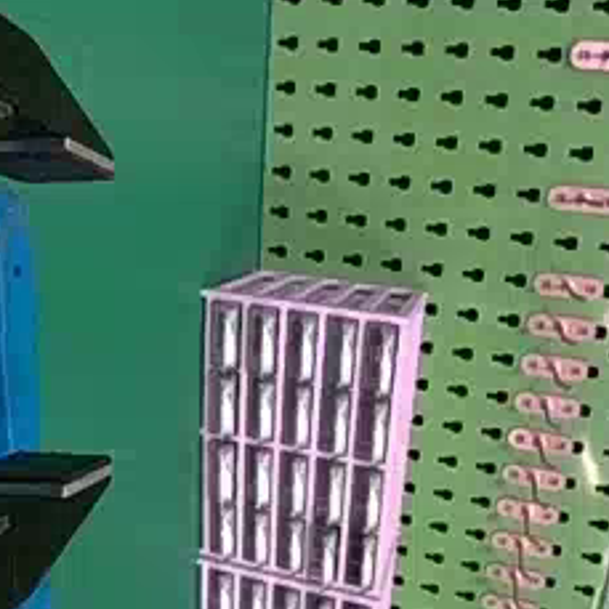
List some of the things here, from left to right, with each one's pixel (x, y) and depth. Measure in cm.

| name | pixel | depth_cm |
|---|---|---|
| pink pegboard hook | [503, 573] | 77.0 |
| pink pegboard hook | [517, 543] | 75.6 |
| pink pegboard hook | [525, 440] | 72.3 |
| pink pegboard hook | [541, 480] | 72.9 |
| pink pegboard hook | [546, 325] | 68.5 |
| pink pegboard hook | [549, 285] | 67.3 |
| pink pegboard hook | [549, 408] | 70.6 |
| pink pegboard hook | [565, 370] | 69.1 |

